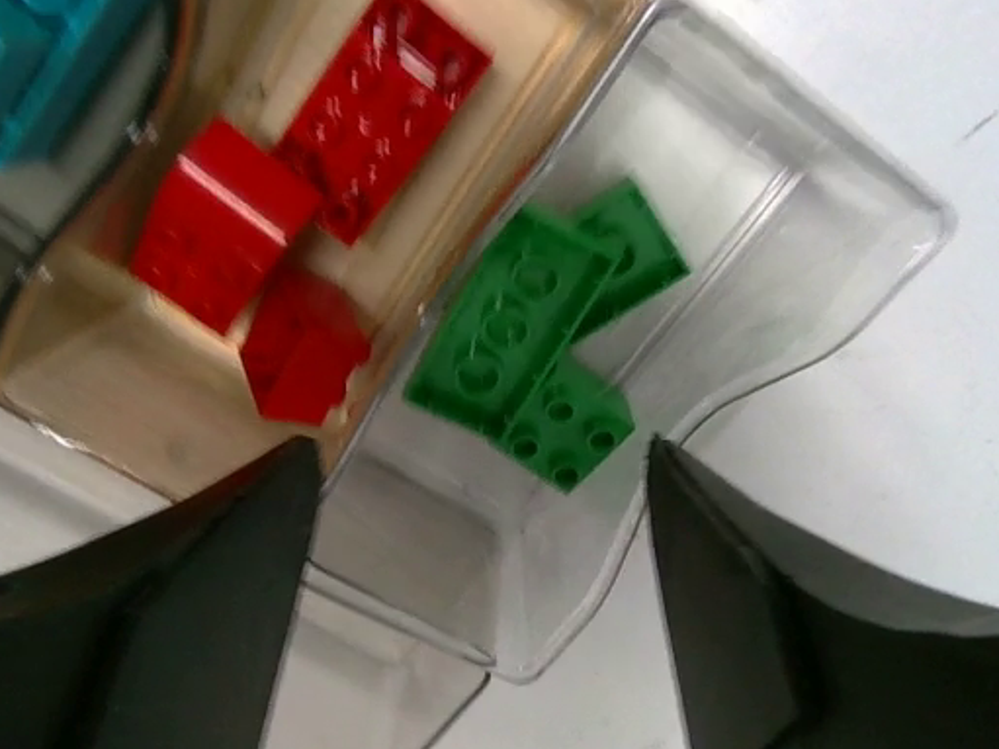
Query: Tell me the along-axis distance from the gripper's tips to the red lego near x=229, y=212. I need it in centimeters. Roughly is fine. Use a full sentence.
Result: Along the gripper's pointing direction, the red lego near x=229, y=212 lies ahead of the fingertips by 7 centimeters.
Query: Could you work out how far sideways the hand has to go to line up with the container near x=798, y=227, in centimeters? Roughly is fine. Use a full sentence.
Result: Measured sideways from the fingers, the position of the container near x=798, y=227 is 9 centimeters to the right.
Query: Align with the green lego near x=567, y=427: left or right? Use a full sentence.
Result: The side of the gripper that the green lego near x=567, y=427 is on is the right.
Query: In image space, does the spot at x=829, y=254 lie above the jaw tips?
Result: Yes.
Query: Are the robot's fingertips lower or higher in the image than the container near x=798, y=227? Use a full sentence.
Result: In the image, the robot's fingertips appear lower than the container near x=798, y=227.
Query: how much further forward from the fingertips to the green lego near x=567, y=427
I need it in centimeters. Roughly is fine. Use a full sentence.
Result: Along the gripper's pointing direction, the green lego near x=567, y=427 lies ahead of the fingertips by 5 centimeters.
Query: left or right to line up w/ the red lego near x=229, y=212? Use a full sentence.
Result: Horizontally, the red lego near x=229, y=212 is offset from the gripper to the left.
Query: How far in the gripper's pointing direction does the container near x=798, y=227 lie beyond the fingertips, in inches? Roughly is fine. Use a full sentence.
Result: The container near x=798, y=227 lies ahead of the gripper tips, along the gripper axis, by 4 inches.
